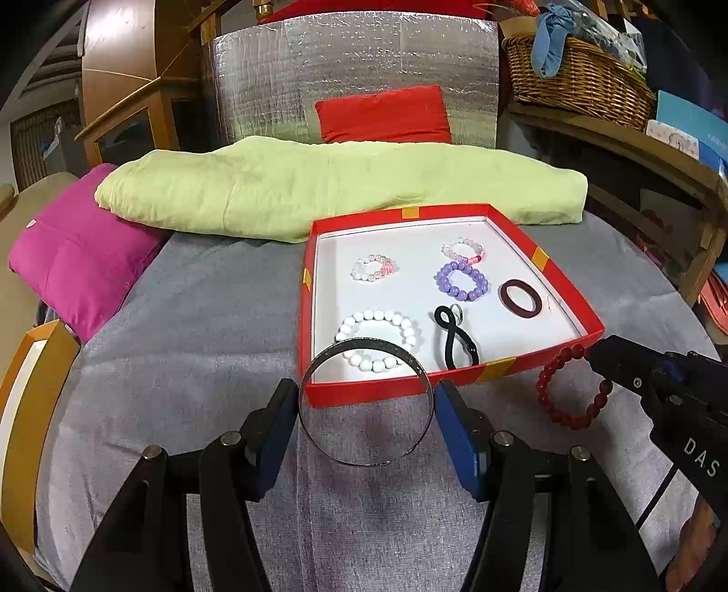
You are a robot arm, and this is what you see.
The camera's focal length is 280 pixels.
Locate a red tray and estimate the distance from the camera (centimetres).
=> (569,303), 23.3 cm
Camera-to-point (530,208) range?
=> Somewhere near 37.5 cm.
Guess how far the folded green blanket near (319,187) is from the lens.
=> Roughly 37.4 cm.
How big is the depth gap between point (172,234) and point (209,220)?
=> Just about 5.9 cm.
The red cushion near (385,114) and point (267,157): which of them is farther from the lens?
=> The red cushion near (385,114) sits farther back.
